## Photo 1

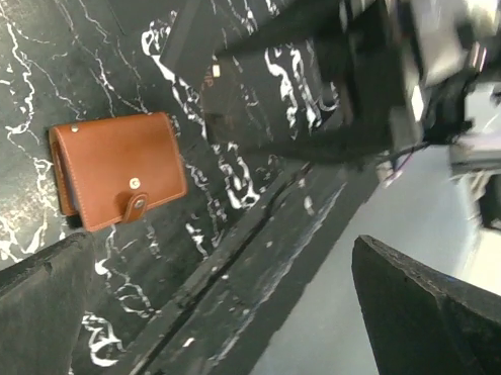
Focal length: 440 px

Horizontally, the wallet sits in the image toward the left.
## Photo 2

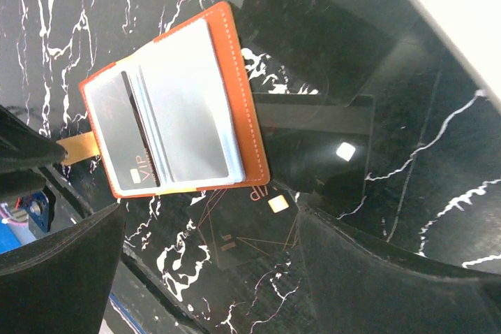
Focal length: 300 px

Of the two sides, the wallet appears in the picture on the left.
